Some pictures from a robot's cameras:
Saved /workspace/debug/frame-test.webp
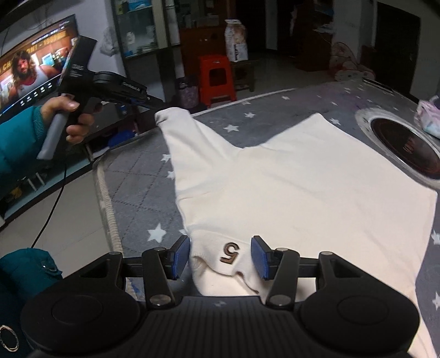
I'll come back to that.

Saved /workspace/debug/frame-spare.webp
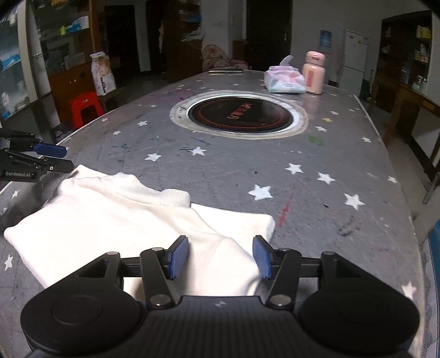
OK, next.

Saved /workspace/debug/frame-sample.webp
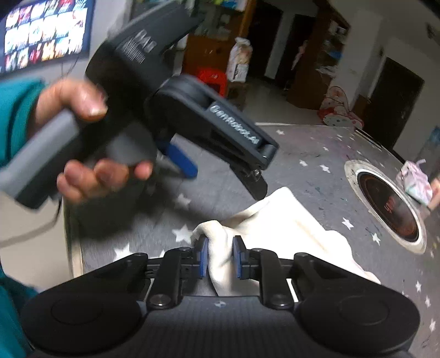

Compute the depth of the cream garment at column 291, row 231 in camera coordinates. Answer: 0.219 meters
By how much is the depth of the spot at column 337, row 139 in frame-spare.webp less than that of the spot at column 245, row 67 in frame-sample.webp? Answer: 1.555 meters
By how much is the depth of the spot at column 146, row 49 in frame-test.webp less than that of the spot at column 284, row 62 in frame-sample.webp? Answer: 2.525 meters
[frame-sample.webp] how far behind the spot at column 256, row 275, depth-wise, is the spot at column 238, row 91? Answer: 1.975 meters
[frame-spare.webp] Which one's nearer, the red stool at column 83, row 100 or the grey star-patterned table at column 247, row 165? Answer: The grey star-patterned table
